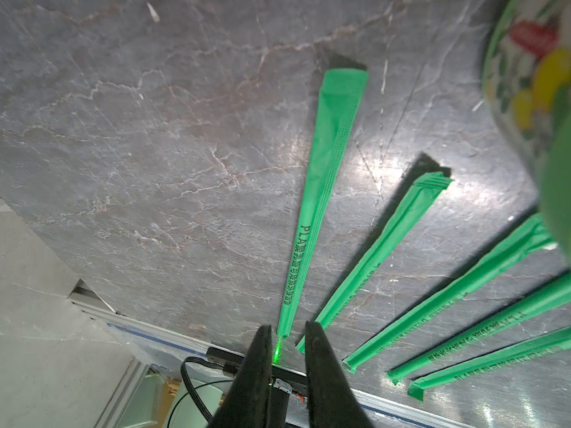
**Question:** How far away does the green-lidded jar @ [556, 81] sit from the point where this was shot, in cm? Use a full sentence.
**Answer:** Along the camera's viewing axis, the green-lidded jar @ [556, 81] is 3.7 cm out.

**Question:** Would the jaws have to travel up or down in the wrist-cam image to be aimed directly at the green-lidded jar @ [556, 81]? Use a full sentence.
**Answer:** In image space, the end effector points at the green-lidded jar @ [556, 81] after moving up.

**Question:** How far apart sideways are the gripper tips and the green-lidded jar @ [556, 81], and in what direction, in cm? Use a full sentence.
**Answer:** The horizontal offset in the image from the tool tip to the green-lidded jar @ [556, 81] is 4.2 cm to the right.

